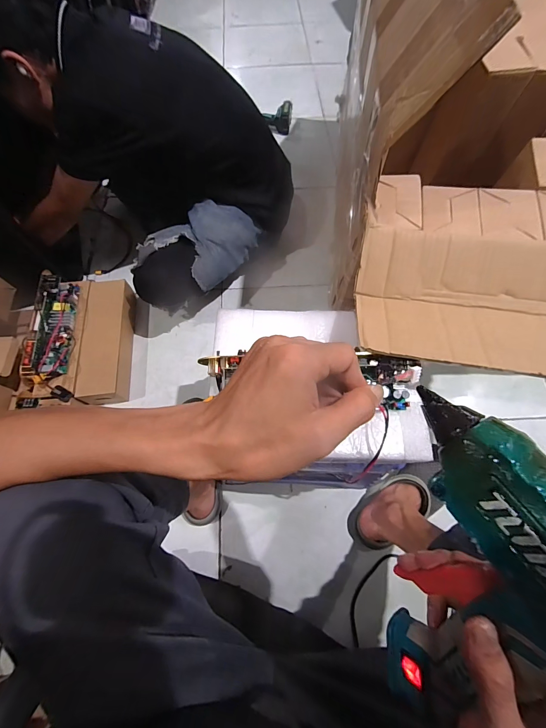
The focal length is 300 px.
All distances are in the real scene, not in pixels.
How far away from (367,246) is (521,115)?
1.333 ft

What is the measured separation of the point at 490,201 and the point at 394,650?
0.528 metres

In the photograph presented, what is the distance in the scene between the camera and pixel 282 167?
29.64 inches

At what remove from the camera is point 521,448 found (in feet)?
0.557

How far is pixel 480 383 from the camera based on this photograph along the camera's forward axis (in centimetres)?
75.6

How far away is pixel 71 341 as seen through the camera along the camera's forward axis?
2.232 ft

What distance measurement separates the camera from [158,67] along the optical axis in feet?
1.591

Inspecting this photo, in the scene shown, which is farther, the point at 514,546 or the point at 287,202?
the point at 287,202

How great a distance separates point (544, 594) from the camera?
156 millimetres

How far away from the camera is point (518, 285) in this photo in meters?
0.402

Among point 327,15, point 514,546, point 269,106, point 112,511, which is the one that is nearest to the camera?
point 514,546

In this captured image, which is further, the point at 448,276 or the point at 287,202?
the point at 287,202

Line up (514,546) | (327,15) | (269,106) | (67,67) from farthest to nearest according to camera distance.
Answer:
1. (327,15)
2. (269,106)
3. (67,67)
4. (514,546)

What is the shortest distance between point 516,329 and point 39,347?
0.854 m

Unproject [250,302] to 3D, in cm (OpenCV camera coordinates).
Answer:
(-6.6, -17.4, 82.6)

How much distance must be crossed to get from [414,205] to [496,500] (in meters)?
0.408

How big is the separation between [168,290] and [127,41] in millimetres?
440

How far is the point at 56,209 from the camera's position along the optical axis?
2.056 ft

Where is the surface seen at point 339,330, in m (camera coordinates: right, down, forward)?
(0.098, -0.052, 0.448)

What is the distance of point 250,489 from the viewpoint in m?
0.662

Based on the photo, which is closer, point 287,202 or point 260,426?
point 260,426

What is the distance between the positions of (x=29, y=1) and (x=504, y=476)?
0.859 meters

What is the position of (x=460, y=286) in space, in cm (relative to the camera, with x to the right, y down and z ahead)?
(24.9, -10.5, 40.9)
